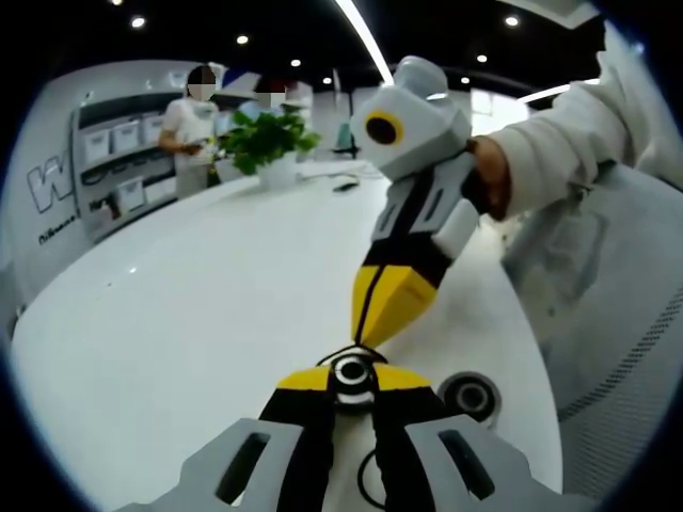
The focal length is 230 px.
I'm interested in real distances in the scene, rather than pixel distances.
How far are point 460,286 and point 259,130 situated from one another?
0.720 m

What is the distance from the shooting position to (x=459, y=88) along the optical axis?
3.489 meters

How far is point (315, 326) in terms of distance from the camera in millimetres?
180

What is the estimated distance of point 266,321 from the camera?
0.608 ft

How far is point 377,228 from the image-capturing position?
0.167 meters

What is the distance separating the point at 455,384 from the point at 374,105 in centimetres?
17.8

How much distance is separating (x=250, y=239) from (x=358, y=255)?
18.8cm

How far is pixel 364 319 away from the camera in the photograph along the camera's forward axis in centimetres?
12.4

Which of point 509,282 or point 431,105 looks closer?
point 431,105

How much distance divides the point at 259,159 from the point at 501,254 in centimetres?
72.0

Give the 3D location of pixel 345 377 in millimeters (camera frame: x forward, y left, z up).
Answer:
(114, 1, -64)

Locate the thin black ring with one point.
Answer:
(344, 353)

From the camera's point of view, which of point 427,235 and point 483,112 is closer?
point 427,235

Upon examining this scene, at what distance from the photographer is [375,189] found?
2.098 ft

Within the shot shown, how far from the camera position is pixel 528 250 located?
226 mm

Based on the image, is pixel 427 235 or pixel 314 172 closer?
pixel 427 235

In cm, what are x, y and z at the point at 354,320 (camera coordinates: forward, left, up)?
(12.8, -0.4, -3.4)

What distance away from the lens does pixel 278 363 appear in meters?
0.147
